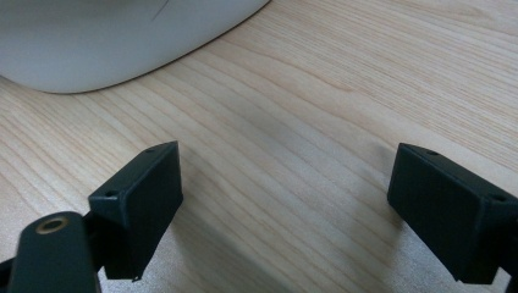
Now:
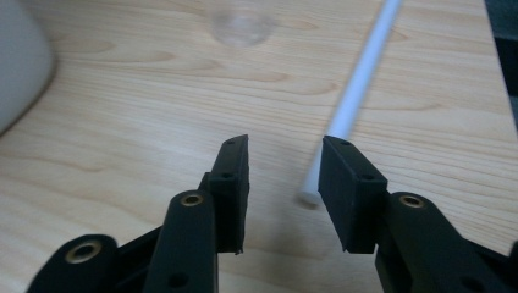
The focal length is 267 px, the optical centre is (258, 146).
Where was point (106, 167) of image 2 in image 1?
[357, 90]
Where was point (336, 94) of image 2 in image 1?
out of view
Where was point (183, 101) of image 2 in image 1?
[442, 44]
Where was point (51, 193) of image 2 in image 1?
[296, 99]
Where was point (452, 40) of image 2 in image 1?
out of view
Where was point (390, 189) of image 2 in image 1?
out of view
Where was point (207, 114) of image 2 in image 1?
[475, 65]
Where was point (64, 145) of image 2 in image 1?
[304, 54]
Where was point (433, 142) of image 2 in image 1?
out of view
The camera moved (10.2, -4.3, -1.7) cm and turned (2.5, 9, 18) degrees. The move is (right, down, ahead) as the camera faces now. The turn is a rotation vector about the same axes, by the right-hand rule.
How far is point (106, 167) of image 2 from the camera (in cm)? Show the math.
In image 1: (357, 90)
Lens distortion: small
With the camera's turn undone = (357, 90) rotated by (-2.5, -9, -18) degrees = (293, 84)
Disparity in x = 293 - 106 = 187 px
Pixels from centre = 293 - 258 = 35 px
Depth = (focal length * move right - pixels from centre * move ahead) / disparity = (267 * 10.2 - 35 * (-1.7)) / 187 = (2723.4 - (-59.5)) / 187 = 2782.9 / 187 = 14.9 cm
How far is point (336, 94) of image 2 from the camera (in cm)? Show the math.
In image 1: out of view, so can't triangulate
Depth ≈ 17.2 cm
